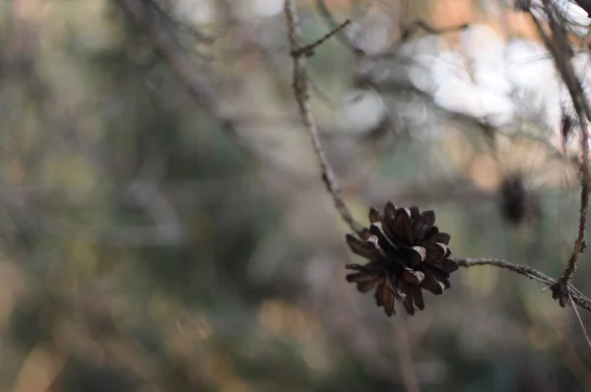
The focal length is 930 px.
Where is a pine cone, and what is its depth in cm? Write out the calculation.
Pixel: (402, 257)
Opposite edges: (401, 208), (409, 313)
Apparent size = sqrt((409 - 401)^2 + (313 - 208)^2) = 105 px
Physical size ≈ 4.0 cm
Distance from the camera = focal length * physical size / apparent size = 930 * 4.0 / 105 = 35.4 cm
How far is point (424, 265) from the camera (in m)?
0.34
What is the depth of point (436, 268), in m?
0.34
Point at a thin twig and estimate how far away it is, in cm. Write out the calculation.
Pixel: (319, 41)
Opposite edges: (293, 56), (350, 22)
Apparent size = sqrt((350 - 293)^2 + (56 - 22)^2) = 66 px
Physical size ≈ 2.7 cm
Distance from the camera = focal length * physical size / apparent size = 930 * 2.7 / 66 = 38.0 cm
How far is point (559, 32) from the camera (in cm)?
31.4
